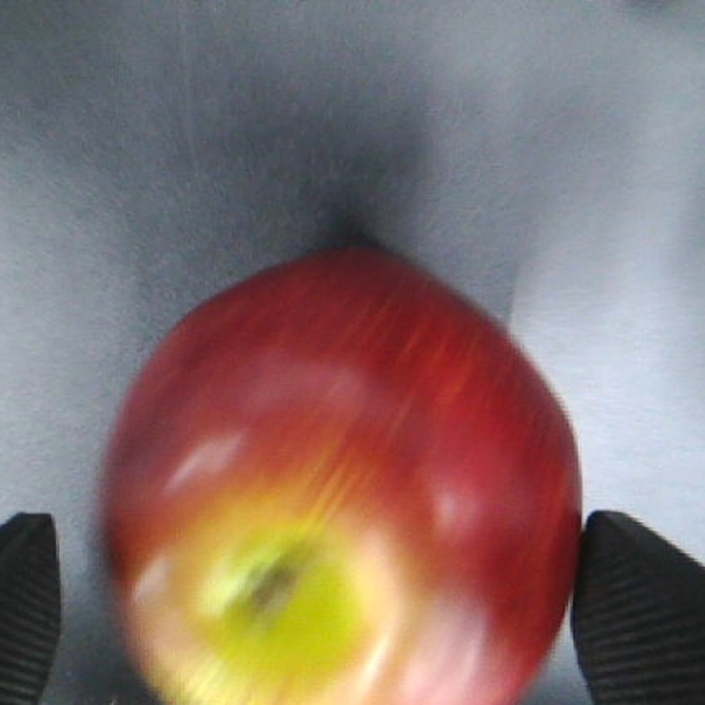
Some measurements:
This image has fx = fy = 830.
How much do the fingers need to go left or right to get in line with the apple at column 343, row 473? A rough figure will do. Answer: Right: 3 mm
Gripper-frame vertical error to the apple at column 343, row 473? A rough figure will do. Answer: Up: 24 mm
